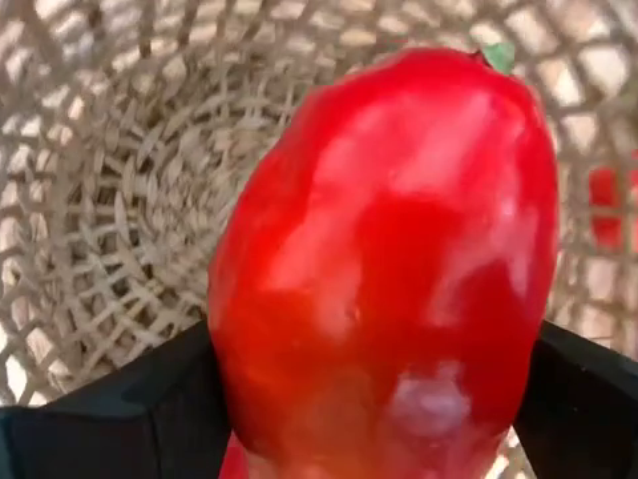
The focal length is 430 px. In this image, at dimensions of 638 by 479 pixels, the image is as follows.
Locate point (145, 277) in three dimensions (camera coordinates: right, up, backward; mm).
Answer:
(-107, -24, -267)

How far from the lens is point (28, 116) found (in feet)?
0.731

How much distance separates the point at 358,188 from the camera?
66 millimetres

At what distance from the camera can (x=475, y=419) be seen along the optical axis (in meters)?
0.075

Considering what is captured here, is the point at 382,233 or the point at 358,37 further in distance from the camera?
the point at 358,37

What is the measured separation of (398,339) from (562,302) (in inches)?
8.24

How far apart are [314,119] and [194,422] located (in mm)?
55

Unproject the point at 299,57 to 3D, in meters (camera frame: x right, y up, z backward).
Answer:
(-0.012, 0.117, -0.277)

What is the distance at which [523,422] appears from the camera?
86mm

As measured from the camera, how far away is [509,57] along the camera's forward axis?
0.704ft

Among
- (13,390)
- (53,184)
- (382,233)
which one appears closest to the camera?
(382,233)

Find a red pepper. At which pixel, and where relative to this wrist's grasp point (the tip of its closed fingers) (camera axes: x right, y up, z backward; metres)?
[388,253], offset (-0.003, 0.017, 0.044)

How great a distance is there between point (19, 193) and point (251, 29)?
0.165 meters

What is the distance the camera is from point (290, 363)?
7.1 centimetres

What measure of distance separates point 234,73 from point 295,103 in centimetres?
4.4

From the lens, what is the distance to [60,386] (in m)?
0.255

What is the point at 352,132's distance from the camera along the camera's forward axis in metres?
0.067

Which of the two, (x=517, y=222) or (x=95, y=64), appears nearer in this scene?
(x=517, y=222)
